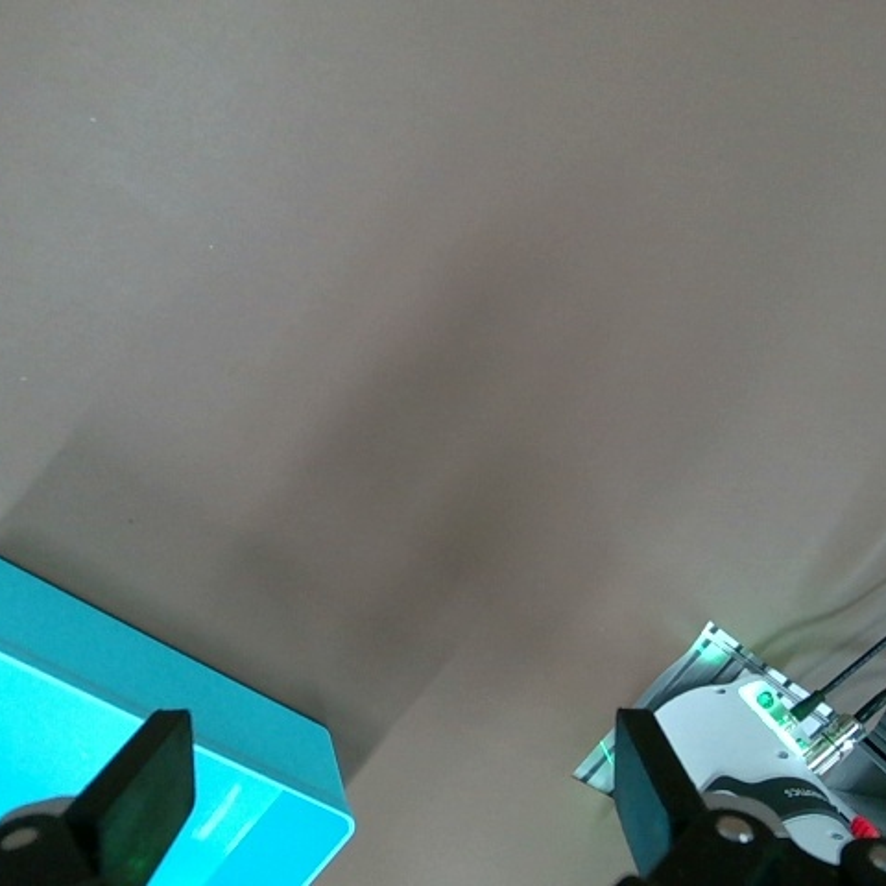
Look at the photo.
the bin seen at (96,683) forward separation from the fingertips along the tool axis	27 centimeters.
lateral correction for the bin seen at (96,683)	Left.
